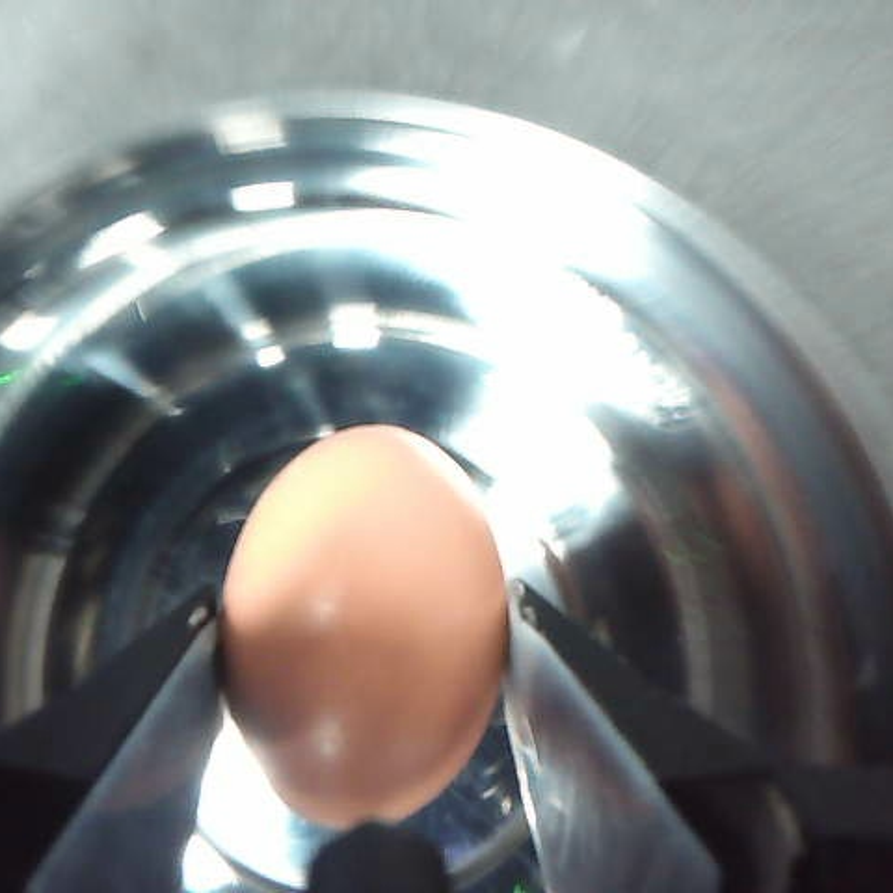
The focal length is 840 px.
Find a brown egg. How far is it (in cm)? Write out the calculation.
Location: (363, 609)
Opposite edges: (363, 426), (363, 819)
Size in pixels = 819 − 426 = 393 px
Physical size ≈ 5.4 cm
Distance from the camera = focal length × physical size / size in pixels = 840 × 5.4 / 393 = 11.5 cm
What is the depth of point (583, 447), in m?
0.23
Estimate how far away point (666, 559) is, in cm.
21.3
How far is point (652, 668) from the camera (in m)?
0.21
